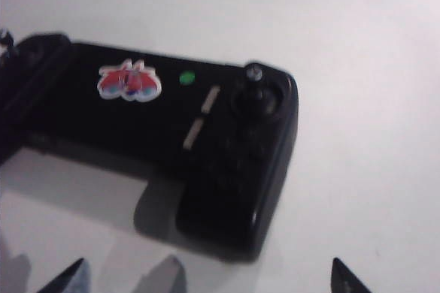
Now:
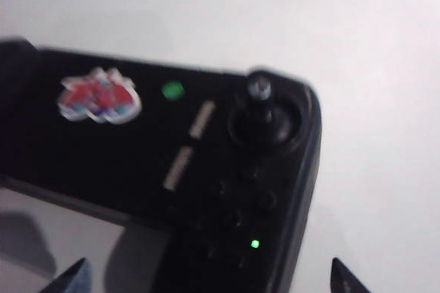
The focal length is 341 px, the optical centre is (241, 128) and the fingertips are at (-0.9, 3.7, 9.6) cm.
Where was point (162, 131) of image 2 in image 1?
[179, 107]
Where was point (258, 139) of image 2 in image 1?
[252, 111]
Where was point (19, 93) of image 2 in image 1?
[63, 77]
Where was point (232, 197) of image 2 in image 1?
[234, 151]
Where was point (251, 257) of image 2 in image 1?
[246, 186]
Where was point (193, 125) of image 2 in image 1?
[204, 103]
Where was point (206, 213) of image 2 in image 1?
[215, 159]
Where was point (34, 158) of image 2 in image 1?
[80, 126]
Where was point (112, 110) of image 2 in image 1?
[139, 91]
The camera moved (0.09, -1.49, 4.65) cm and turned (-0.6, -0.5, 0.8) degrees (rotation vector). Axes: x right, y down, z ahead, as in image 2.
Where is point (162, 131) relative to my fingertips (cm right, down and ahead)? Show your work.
Match in image 1: (179, 107)
Lens distortion: small
Without the rotation = (179, 107) rotated by (0.6, 0.5, -0.8) degrees = (182, 104)
Shift in y = 104 − 131 = -27 px
Pixels from centre = 104 − 128 = -24 px
Depth = (focal length × move down − pixels from centre × move ahead) ÷ shift = (341 × (-1.49) − (-24) × 4.65) ÷ (-27) = (-508.09 − (-111.6)) ÷ (-27) = -396.49 ÷ (-27) = 14.7 cm
Right of the camera = (x − centre x) × depth ÷ focal length = (162 − 241) × 14.7 ÷ 341 = -3.4 cm
Down from the camera = (y − centre y) × depth ÷ focal length = (131 − 128) × 14.7 ÷ 341 = 0.1 cm
Offset = (right, down, depth) − fingertips = (-3.4, 0.1, 14.7) − (-0.9, 3.7, 9.6) = (-2.5, -3.6, 5.1) cm
Between the fingers? no
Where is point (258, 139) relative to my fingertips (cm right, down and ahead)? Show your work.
Match in image 1: (252, 111)
Lens distortion: small
Without the rotation = (252, 111) rotated by (0.6, 0.5, -0.8) degrees = (255, 107)
Shift in y = 107 − 139 = -32 px
Pixels from centre = 107 − 128 = -21 px
Depth = (focal length × move down − pixels from centre × move ahead) ÷ shift = (341 × (-1.49) − (-21) × 4.65) ÷ (-32) = (-508.09 − (-97.65)) ÷ (-32) = -410.44 ÷ (-32) = 12.8 cm
Right of the camera = (x − centre x) × depth ÷ focal length = (258 − 241) × 12.8 ÷ 341 = 0.6 cm
Down from the camera = (y − centre y) × depth ÷ focal length = (139 − 128) × 12.8 ÷ 341 = 0.4 cm
Offset = (right, down, depth) − fingertips = (0.6, 0.4, 12.8) − (-0.9, 3.7, 9.6) = (1.5, -3.3, 3.2) cm
Between the fingers? no
